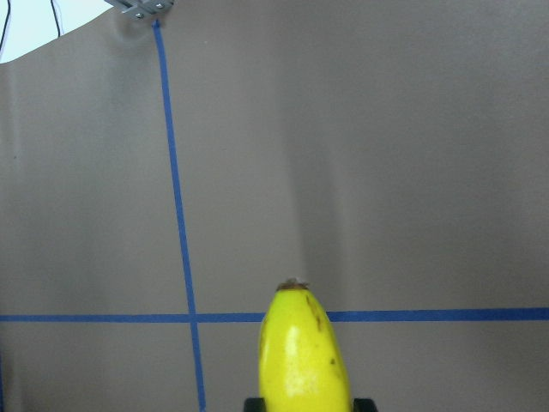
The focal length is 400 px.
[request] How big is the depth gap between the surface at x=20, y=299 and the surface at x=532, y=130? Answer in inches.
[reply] 11.4 inches
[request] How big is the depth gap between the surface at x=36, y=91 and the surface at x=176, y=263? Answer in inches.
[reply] 4.6 inches
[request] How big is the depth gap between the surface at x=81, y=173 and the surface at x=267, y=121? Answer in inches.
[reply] 5.0 inches
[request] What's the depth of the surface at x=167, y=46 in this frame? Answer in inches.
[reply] 18.9 inches
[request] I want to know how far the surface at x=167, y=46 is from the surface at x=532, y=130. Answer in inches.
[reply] 15.6 inches
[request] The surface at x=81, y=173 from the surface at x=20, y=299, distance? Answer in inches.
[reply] 9.2 inches
